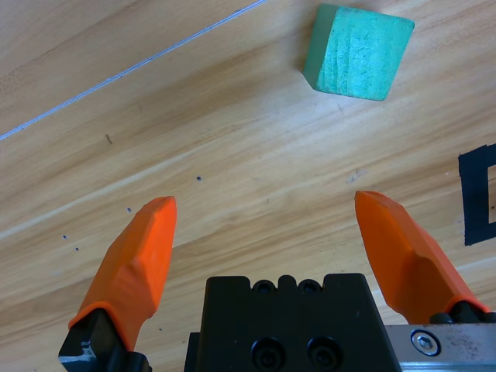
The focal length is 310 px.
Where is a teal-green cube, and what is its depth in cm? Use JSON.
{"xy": [357, 48], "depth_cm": 15.1}
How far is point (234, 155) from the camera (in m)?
0.23
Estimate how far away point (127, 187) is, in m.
0.24
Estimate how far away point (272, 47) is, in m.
0.19
